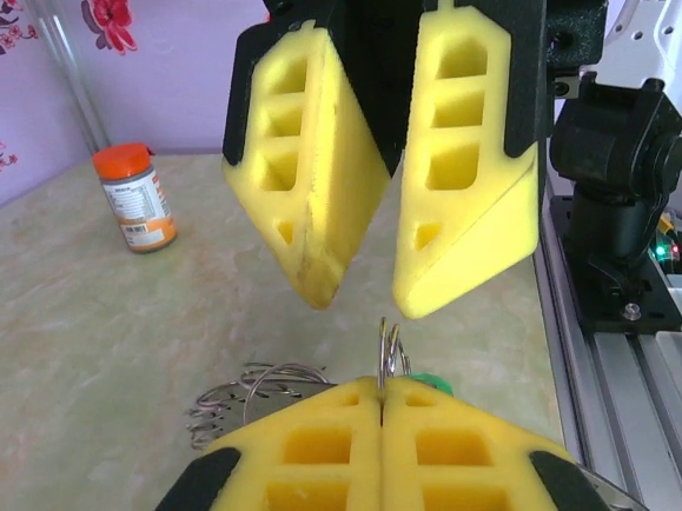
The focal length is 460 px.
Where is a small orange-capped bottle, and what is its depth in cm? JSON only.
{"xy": [124, 166], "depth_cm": 45.4}
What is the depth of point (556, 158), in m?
0.359
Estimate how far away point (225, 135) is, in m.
0.114
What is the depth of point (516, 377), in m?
0.313
